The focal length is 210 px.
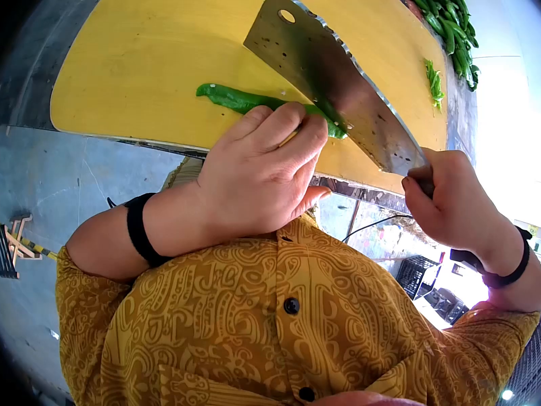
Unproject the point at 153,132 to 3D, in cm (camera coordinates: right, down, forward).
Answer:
(-9.7, -5.7, 14.4)

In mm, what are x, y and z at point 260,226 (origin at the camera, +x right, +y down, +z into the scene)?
(-8, 18, 166)

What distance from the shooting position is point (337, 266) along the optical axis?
0.162 metres

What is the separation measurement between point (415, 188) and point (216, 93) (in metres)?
0.183

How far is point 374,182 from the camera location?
231mm

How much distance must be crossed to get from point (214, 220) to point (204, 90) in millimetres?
105

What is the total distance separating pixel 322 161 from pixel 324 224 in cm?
103.1

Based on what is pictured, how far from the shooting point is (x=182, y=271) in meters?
0.137

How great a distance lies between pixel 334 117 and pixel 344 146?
36mm

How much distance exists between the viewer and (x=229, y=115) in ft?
0.520

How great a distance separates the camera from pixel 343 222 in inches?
47.87

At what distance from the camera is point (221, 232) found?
0.533ft

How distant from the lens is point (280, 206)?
15.4 centimetres

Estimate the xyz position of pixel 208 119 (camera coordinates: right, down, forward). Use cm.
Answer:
(-5.2, -6.8, 15.5)

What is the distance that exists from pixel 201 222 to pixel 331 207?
1.078 meters

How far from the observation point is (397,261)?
1629 millimetres

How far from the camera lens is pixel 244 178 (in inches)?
5.57
